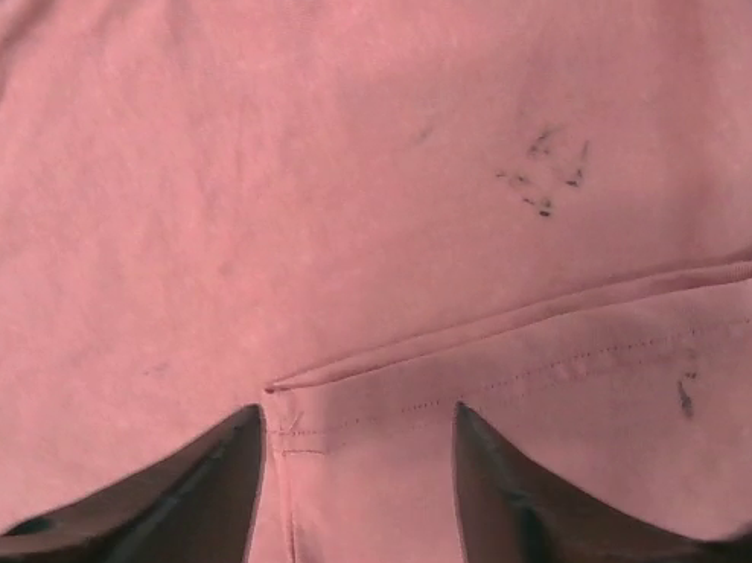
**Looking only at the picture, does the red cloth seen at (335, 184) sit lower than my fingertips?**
No.

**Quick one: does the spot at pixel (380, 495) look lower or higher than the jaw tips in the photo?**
The spot at pixel (380, 495) is lower in the photo.

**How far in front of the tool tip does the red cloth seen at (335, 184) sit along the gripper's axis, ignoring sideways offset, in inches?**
The red cloth seen at (335, 184): 3.2 in.

